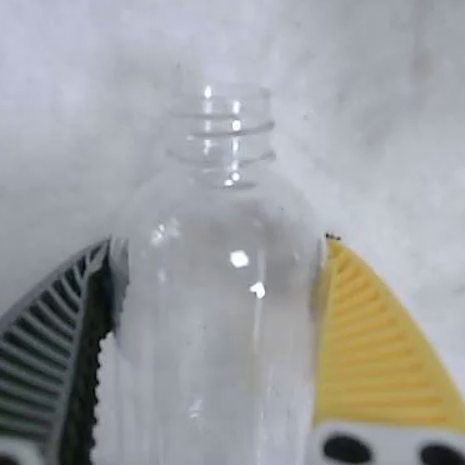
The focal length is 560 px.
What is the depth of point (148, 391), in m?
0.14
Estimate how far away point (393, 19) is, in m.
0.12
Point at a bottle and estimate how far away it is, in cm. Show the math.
Location: (218, 254)
Opposite edges: (114, 277), (314, 277)
Size in the image = 314 - 114 = 200 px
True size ≈ 4.8 cm
Depth = focal length · true size / size in the image = 560 · 4.8 / 200 = 13.4 cm
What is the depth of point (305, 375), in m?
0.13
